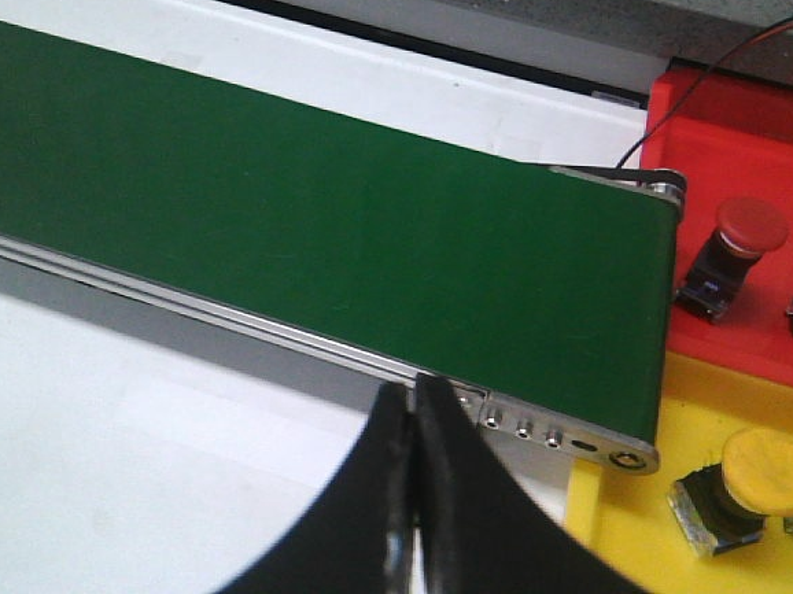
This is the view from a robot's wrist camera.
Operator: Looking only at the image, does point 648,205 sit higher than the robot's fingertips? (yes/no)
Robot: Yes.
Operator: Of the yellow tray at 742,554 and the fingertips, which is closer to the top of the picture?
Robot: The fingertips are closer to the top edge than the yellow tray at 742,554.
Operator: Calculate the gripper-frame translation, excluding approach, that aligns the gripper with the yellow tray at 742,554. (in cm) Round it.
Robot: Needs 16 centimetres to the right and 19 centimetres down to point at the yellow tray at 742,554.
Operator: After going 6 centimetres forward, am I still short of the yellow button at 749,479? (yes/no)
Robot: yes
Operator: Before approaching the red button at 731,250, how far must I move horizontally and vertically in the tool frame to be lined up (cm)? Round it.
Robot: To line the gripper up with the red button at 731,250 in its own frame, it should move 17 centimetres to the right and 6 centimetres down.
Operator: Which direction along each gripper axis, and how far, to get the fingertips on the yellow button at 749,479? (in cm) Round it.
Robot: The fingertips will meet the yellow button at 749,479 after a gripper-frame move of 14 centimetres to the right, 12 centimetres down and 13 centimetres forward.
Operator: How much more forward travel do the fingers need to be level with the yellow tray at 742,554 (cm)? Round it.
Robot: Close to 17 centimetres.
